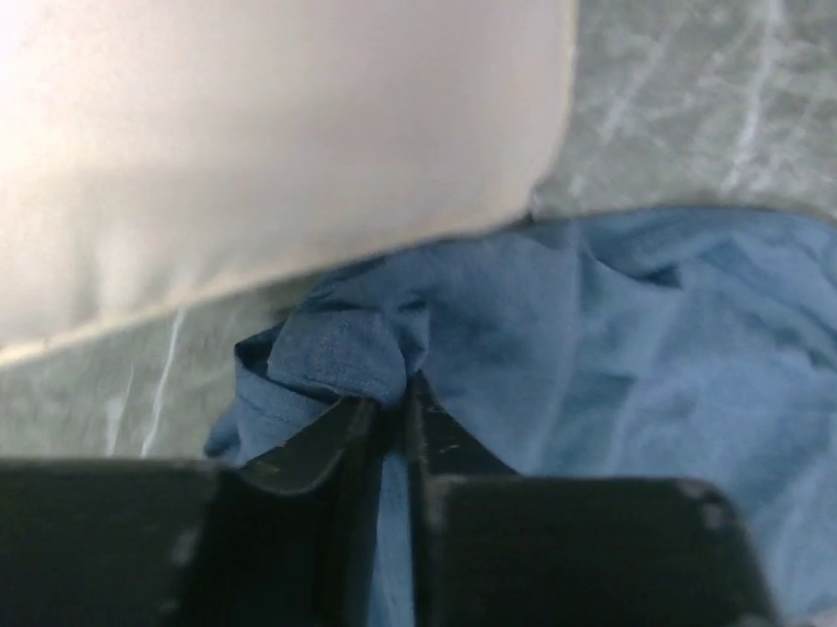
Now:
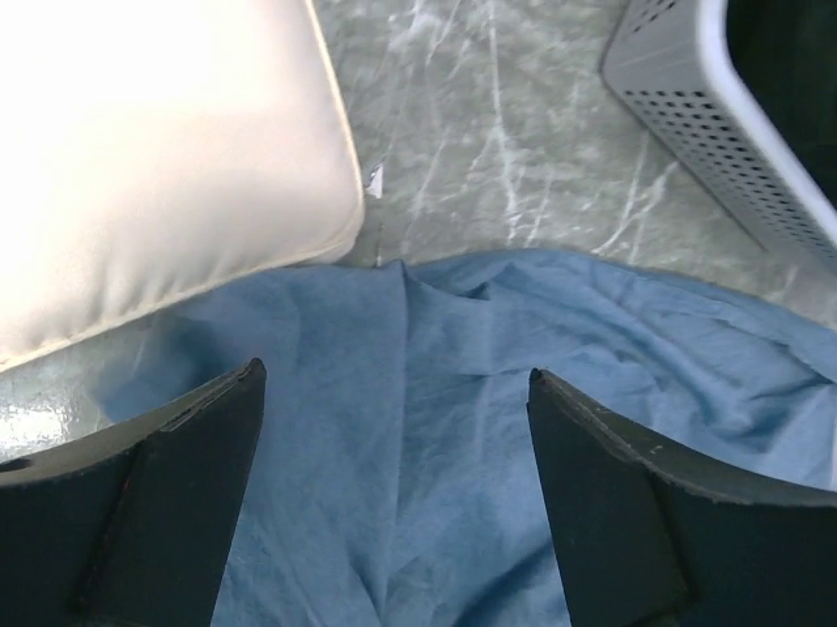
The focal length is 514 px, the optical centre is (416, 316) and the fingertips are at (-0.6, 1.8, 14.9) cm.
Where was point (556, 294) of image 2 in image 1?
[775, 285]
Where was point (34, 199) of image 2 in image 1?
out of view
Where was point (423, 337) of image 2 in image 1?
[579, 329]
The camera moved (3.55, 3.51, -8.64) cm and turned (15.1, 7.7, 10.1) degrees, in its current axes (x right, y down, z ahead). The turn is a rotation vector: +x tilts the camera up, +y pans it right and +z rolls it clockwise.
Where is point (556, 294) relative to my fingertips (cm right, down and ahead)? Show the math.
In image 1: (775, 285)
Lens distortion: small
Corrected for the turn = (775, 285) rotated by (-15.1, -7.7, -10.1) degrees = (683, 366)
Parallax in x = 683 - 556 = 127 px
Pixels from centre = 683 - 416 = 267 px
Depth = (focal length * move right - pixels from centre * move ahead) / parallax = (514 * 3.55 - 267 * (-8.64)) / 127 = (1824.7 - (-2306.88)) / 127 = 4131.58 / 127 = 32.5 cm
Right of the camera = (x - centre x) * depth / focal length = (556 - 416) * 32.5 / 514 = 8.9 cm
Down from the camera = (y - centre y) * depth / focal length = (294 - 316) * 32.5 / 514 = -1.4 cm
From the fingertips = (right, down, depth) - fingertips = (8.9, -1.4, 32.5) - (-0.6, 1.8, 14.9) = (9.5, -3.2, 17.6) cm
Would closing now pinch that exact spot? no
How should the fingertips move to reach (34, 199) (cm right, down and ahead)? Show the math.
In image 1: out of view, so can't triangulate
Depth ≈ 14.8 cm
Right of the camera ≈ -11.2 cm
Down from the camera ≈ -3.4 cm
From the fingertips = (right, down, depth) - fingertips = (-11.2, -3.4, 14.8) - (-0.6, 1.8, 14.9) = (-10.6, -5.2, -0.1) cm
Would closing now pinch that exact spot? no
